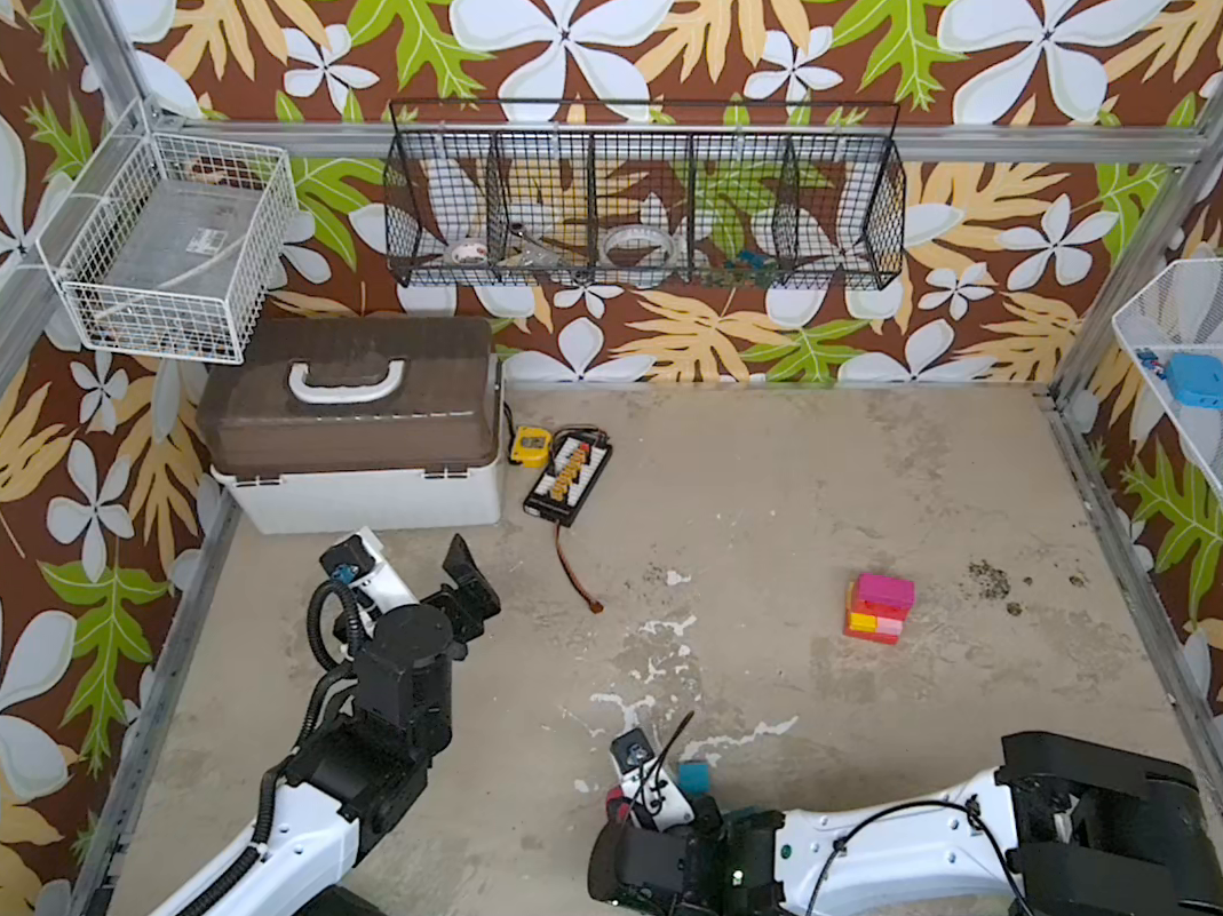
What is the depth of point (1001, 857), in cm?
45.7
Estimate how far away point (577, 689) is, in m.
0.937
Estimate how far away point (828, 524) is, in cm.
108.6
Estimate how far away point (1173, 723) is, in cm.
93.0
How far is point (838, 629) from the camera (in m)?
0.986
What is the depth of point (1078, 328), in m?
1.188
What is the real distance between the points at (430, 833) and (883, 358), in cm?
87.6
